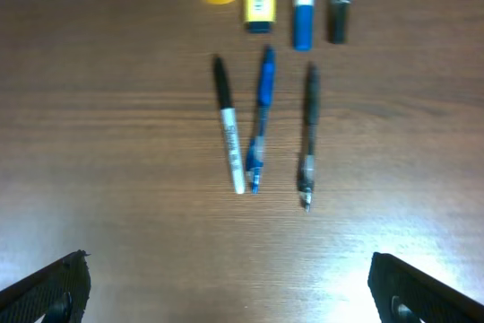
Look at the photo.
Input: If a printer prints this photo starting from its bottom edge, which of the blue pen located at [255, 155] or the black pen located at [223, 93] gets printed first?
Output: the blue pen
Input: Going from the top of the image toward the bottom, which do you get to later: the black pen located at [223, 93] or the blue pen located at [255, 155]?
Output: the blue pen
